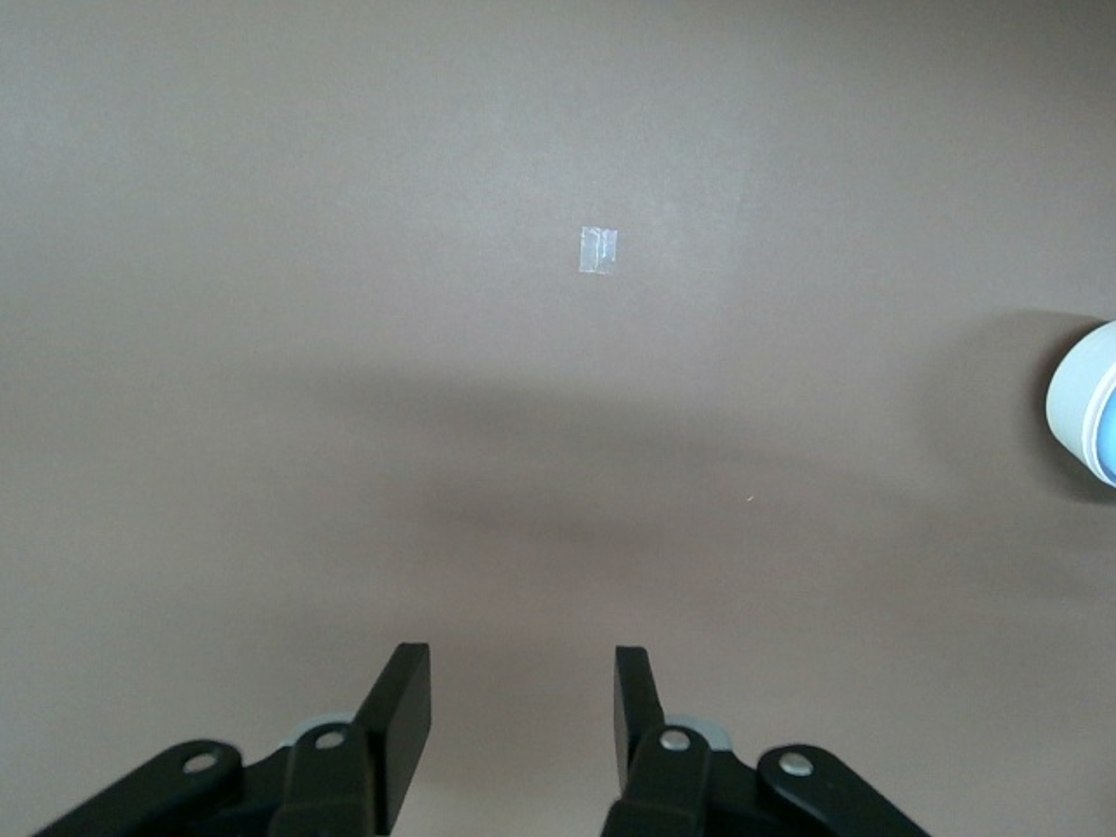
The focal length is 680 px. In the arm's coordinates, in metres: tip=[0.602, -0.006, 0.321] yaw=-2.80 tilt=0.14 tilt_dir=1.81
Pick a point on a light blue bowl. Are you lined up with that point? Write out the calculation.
Light blue bowl: pixel (1078, 396)
Going straight down, the gripper lands at: (555, 410)
Offset right in the picture ~ 0.339 m
Offset up in the picture ~ 0.013 m
Picture right, in the arm's axes = (cos(yaw), sin(yaw)) = (cos(-2.80), sin(-2.80)) = (-0.942, -0.335)
Picture up, in the arm's axes = (-sin(yaw), cos(yaw)) = (0.335, -0.942)
Move = offset right * picture right + offset up * picture up = 0.339 * (-0.942, -0.335) + 0.013 * (0.335, -0.942) = (-0.315, -0.126) m
Target = tip + move = (0.602, -0.006) + (-0.315, -0.126) = (0.287, -0.132) m
Length of the move = sqrt((-0.315)**2 + (-0.126)**2) = 0.339 m
Lined up (within 0.02 m)? 0.339 >= 0.02, so no
